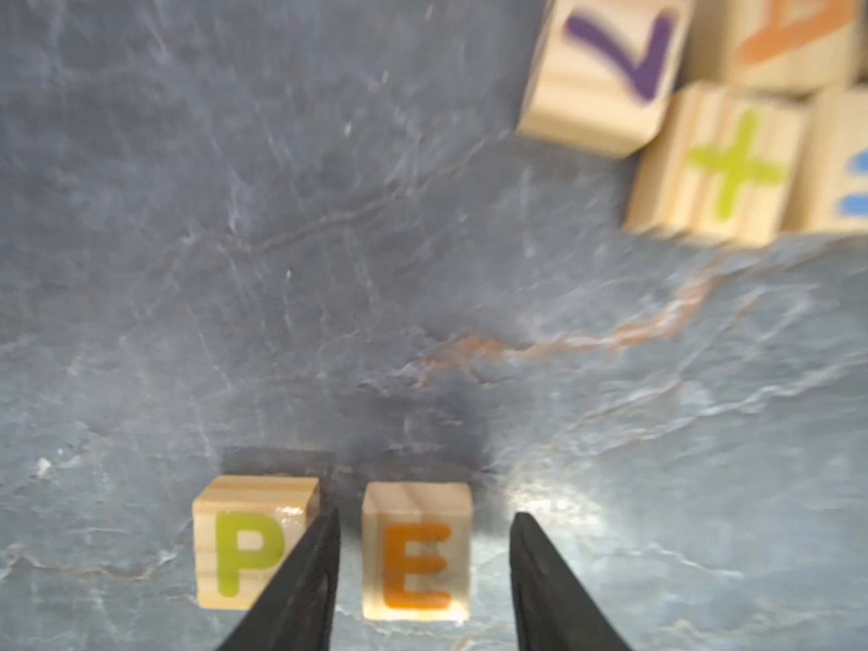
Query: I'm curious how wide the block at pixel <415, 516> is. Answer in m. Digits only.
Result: 0.028
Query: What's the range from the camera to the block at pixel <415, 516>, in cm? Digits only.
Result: 9.7
